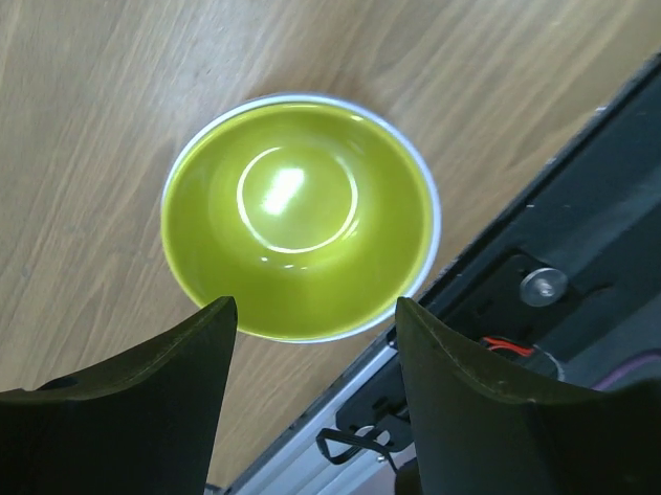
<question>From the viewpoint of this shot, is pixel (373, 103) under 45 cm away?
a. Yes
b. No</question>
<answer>a.</answer>
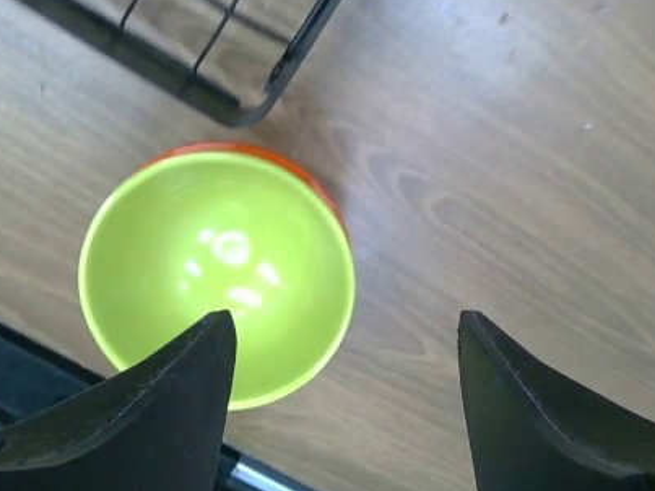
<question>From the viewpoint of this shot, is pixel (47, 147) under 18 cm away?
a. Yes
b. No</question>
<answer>b.</answer>
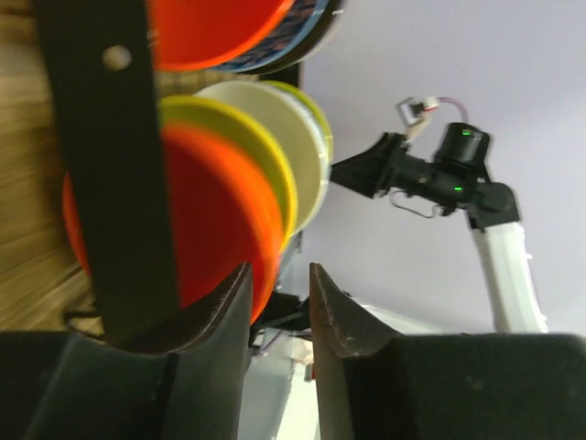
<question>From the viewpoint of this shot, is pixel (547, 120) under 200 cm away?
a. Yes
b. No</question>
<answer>a.</answer>
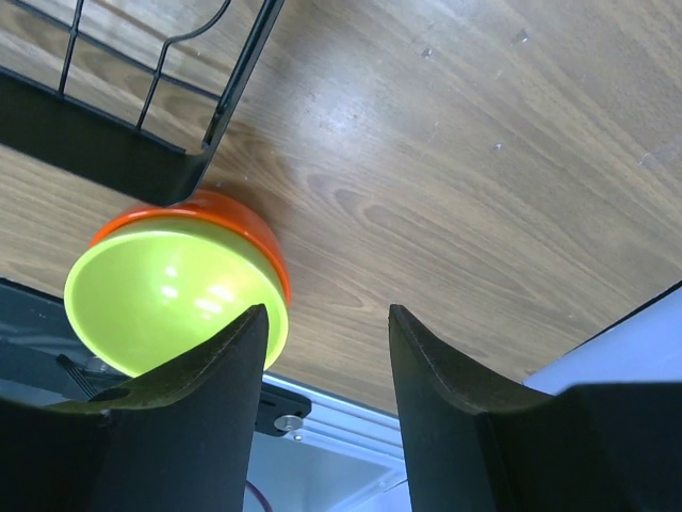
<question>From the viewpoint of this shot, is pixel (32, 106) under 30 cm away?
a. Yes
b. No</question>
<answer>a.</answer>
